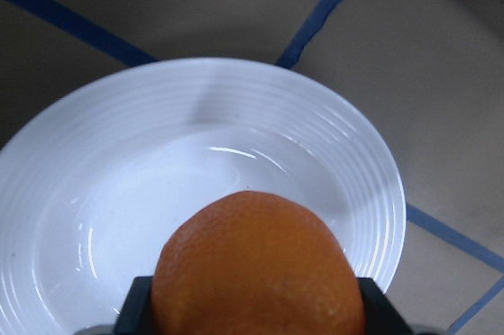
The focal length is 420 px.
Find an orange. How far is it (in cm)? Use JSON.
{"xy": [256, 284], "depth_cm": 12.3}
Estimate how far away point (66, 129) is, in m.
0.17
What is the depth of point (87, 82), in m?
0.20
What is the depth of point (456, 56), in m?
0.23
